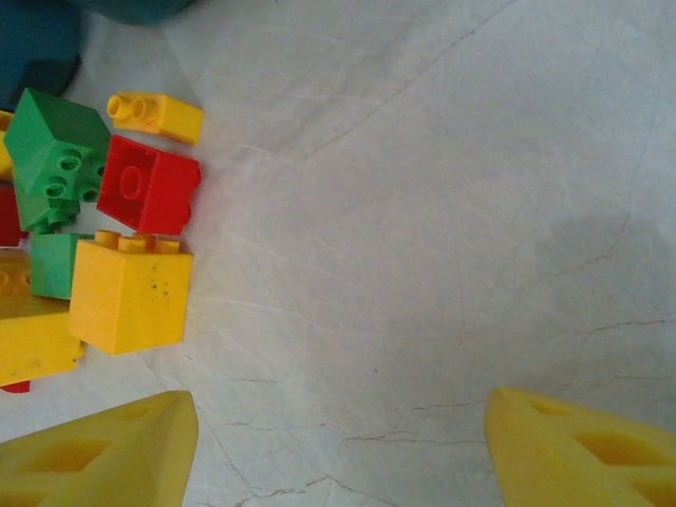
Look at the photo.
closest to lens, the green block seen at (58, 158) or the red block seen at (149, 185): red block
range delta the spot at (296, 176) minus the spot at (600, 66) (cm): 4.6
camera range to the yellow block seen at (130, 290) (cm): 15.2
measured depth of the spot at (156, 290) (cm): 16.1
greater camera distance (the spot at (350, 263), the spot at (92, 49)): spot at (92, 49)
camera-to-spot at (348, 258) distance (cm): 13.6
